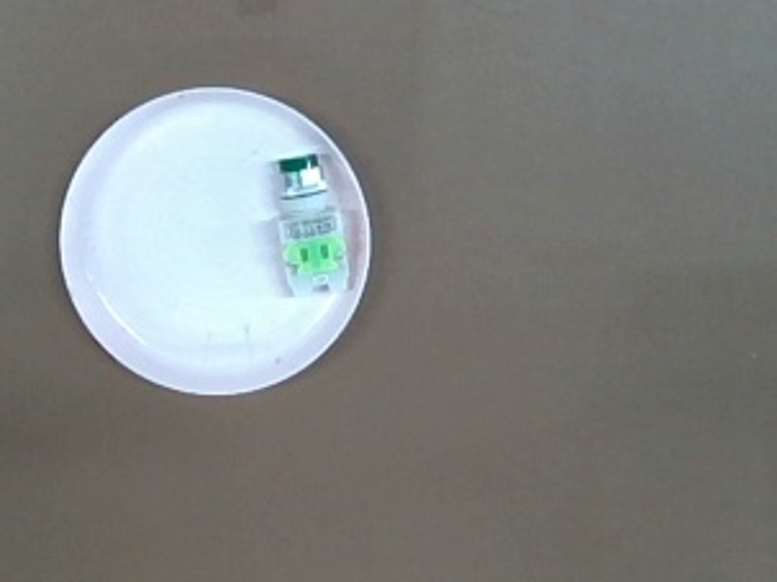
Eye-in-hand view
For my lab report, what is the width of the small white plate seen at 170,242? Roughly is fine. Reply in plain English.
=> Measured across, the small white plate seen at 170,242 comes to 7 inches.
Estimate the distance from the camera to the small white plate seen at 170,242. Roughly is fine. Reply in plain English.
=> The small white plate seen at 170,242 appears at a camera distance of 24 inches.
